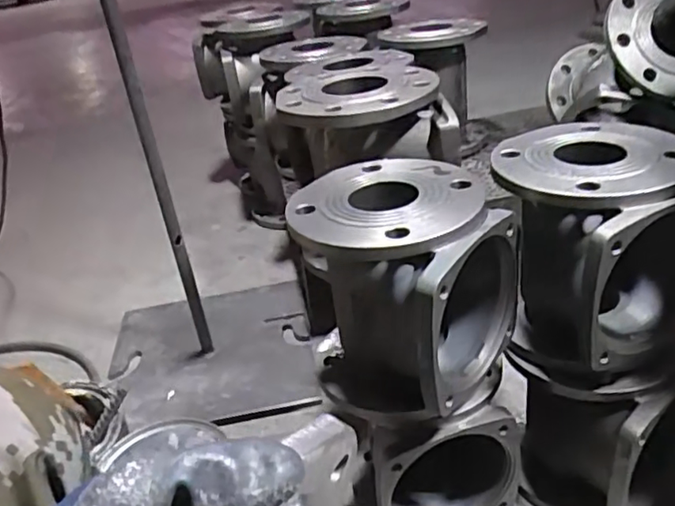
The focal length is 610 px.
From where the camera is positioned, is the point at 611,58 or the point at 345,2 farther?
the point at 345,2

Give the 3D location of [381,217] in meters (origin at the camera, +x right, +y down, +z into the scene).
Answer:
(0.038, -0.031, 0.534)

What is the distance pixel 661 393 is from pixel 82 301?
114.5cm

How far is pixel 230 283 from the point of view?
4.112ft

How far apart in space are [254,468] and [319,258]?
1.807ft

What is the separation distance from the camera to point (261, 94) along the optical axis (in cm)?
102.9

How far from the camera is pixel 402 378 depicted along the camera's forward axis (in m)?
0.577

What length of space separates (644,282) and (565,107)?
1.495 feet

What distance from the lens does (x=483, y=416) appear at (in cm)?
60.1

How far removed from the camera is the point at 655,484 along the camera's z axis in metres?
0.707

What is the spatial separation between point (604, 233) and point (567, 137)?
157 millimetres

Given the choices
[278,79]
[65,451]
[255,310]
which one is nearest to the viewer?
[65,451]

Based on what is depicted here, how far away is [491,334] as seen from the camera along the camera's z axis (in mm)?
583

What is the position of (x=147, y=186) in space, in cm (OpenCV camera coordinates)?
(-49.6, -17.3, 159.6)

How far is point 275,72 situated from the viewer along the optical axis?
1.015 meters

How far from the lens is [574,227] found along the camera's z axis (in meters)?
0.550

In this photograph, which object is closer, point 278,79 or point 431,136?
point 431,136

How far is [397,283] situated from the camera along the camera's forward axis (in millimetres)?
521

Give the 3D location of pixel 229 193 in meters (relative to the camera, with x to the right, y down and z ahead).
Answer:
(-0.283, -0.156, 1.596)

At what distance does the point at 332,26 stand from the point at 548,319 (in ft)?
2.461

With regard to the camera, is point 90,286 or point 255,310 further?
point 90,286

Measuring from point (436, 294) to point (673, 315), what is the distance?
26.6cm

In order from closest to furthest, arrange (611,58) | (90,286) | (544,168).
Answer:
(544,168) → (611,58) → (90,286)
